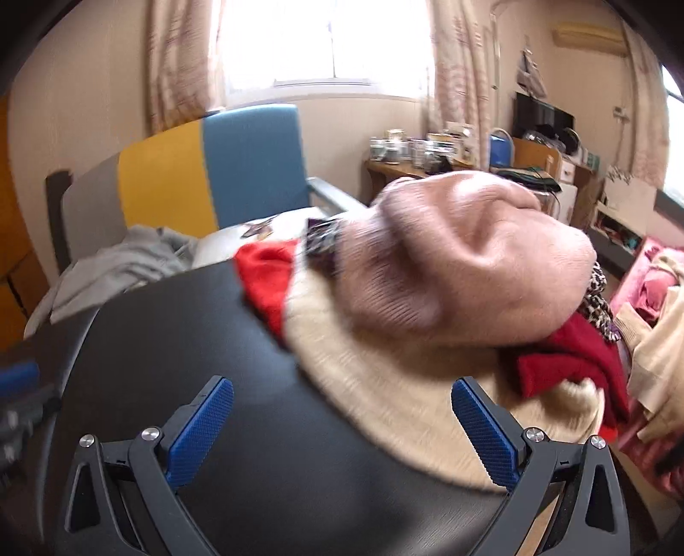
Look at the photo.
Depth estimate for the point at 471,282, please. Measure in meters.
0.144 m
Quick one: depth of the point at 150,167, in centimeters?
69.9 cm
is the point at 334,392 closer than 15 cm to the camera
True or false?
false
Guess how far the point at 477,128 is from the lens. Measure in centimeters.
101.1 cm
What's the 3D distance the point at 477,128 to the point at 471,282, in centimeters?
137.0 cm
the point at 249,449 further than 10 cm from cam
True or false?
true
